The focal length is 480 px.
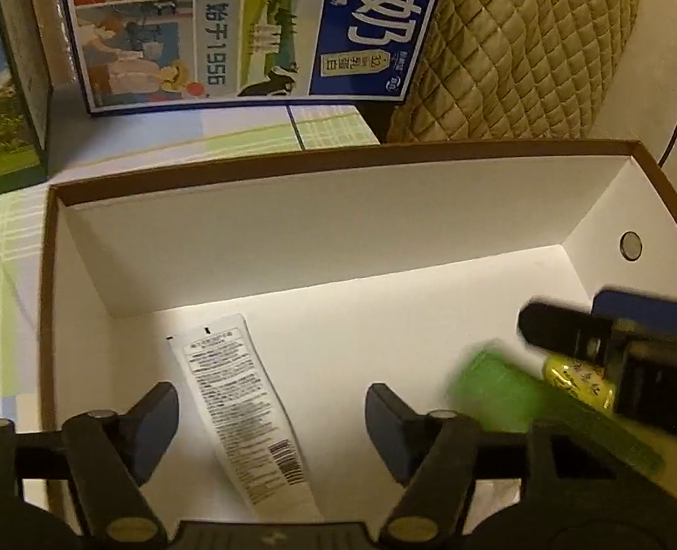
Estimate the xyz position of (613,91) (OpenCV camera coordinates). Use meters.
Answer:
(0.436, -0.278, 0.618)

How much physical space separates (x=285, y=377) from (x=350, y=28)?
0.858 feet

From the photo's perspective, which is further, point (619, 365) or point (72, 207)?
point (72, 207)

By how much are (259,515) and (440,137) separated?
1.425 feet

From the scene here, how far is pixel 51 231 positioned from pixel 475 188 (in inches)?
8.30

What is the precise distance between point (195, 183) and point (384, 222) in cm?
10.7

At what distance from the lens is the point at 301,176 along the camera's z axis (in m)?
0.21

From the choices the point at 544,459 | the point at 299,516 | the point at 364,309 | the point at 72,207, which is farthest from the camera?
the point at 364,309

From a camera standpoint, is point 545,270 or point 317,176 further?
point 545,270

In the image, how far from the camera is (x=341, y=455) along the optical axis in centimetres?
24.9

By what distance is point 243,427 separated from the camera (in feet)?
0.76

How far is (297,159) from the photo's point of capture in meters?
0.20

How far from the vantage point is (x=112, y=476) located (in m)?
0.07

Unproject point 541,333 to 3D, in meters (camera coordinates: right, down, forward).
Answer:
(0.075, 0.021, 0.164)

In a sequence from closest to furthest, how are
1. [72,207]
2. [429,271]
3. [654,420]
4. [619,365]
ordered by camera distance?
[654,420] → [619,365] → [72,207] → [429,271]

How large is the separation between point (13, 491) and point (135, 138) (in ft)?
1.11

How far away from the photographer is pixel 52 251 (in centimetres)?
15.9

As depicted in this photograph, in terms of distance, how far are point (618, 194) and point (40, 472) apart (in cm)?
35.2

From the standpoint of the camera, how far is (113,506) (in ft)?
0.20

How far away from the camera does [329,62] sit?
0.36 meters

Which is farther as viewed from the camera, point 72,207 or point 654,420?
point 72,207

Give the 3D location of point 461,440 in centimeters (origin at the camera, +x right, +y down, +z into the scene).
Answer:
(2.5, 3.3, 9.0)

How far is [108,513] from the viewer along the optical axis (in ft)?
0.20
